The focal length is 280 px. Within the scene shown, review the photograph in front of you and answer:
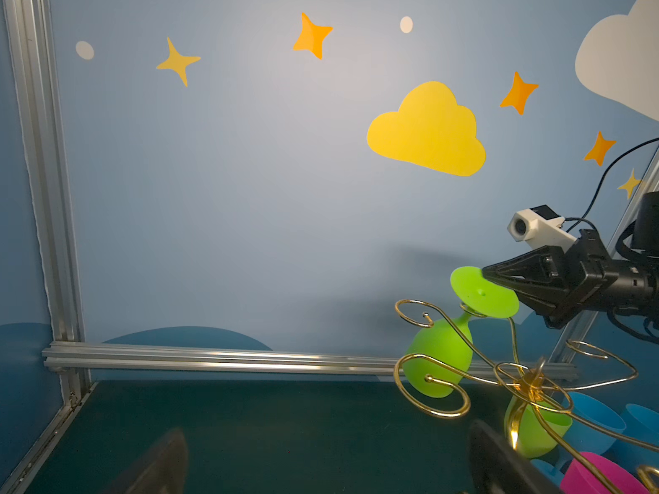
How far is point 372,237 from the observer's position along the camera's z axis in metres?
0.576

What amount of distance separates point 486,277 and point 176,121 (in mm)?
480

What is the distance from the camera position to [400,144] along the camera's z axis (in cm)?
53.7

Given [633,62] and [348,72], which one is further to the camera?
[633,62]

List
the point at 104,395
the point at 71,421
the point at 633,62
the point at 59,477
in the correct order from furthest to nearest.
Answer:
the point at 633,62 → the point at 104,395 → the point at 71,421 → the point at 59,477

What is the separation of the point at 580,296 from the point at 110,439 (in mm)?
665

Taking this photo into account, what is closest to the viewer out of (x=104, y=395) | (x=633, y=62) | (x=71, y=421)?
(x=71, y=421)

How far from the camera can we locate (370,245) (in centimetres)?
57.9

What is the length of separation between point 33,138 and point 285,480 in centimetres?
58.9

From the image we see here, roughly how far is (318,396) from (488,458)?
0.577m

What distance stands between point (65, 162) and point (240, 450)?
500 mm

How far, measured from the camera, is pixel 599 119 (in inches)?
24.38

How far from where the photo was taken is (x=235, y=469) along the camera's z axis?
0.418 metres

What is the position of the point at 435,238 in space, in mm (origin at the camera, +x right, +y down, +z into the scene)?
(225, -11, 611)

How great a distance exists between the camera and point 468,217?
615mm

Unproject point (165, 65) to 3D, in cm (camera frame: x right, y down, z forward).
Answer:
(-23.5, -23.9, 42.8)

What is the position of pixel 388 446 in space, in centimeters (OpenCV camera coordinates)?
(11.4, 36.0, 51.4)

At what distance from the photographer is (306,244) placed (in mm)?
547

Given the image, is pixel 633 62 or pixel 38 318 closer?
pixel 38 318

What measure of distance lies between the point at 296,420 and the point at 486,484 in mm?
528

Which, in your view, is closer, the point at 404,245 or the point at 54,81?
the point at 54,81

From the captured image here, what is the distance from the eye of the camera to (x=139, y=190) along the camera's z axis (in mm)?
459

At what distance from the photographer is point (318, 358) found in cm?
58.4
